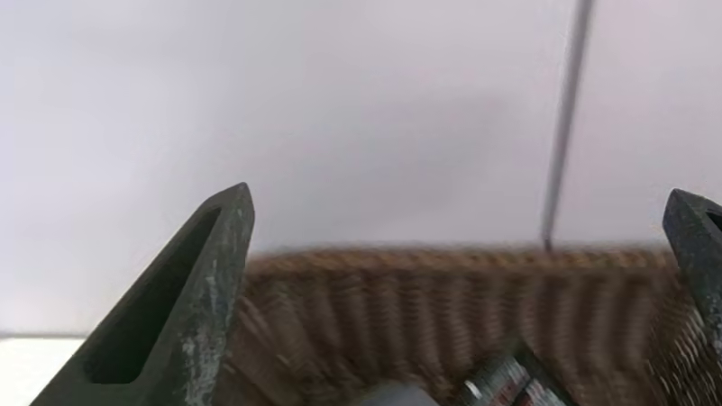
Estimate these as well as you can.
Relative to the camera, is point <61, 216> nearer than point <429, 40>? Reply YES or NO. NO
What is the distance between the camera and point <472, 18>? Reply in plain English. The distance from the camera to point <472, 18> is 21.5 centimetres.
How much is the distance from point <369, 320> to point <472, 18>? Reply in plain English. Measured point to point, point <369, 320> and point <472, 18> are 19.3 centimetres apart.
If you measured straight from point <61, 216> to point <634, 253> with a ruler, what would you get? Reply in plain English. The distance separating point <61, 216> and point <634, 253> is roughly 31.3 centimetres.
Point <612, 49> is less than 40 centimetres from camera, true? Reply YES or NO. YES
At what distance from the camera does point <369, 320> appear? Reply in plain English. From the viewpoint of this photo, point <369, 320> is 34.5 centimetres away.
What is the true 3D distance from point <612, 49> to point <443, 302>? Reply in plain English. The distance of point <612, 49> from point <443, 302> is about 16.8 centimetres.
